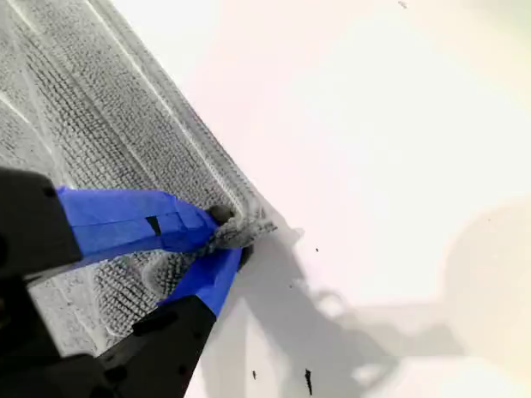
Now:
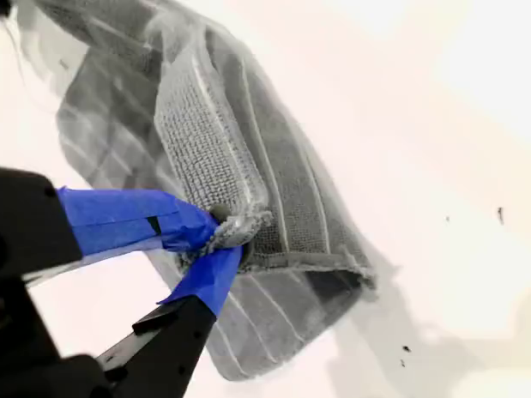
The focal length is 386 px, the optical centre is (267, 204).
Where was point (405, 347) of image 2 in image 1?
out of view
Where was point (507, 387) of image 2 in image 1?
out of view
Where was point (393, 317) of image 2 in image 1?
out of view
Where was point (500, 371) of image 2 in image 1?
out of view
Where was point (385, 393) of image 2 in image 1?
out of view
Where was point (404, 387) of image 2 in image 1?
out of view
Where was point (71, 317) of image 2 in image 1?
out of view
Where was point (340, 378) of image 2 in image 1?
out of view
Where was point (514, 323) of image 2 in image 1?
out of view
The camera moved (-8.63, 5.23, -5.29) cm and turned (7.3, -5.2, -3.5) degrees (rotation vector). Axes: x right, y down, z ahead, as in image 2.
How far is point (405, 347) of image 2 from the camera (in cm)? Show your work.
In image 1: out of view, so can't triangulate
Estimated depth ≈ 21.2 cm
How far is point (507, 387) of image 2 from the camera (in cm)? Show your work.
In image 1: out of view, so can't triangulate
Estimated depth ≈ 18.6 cm
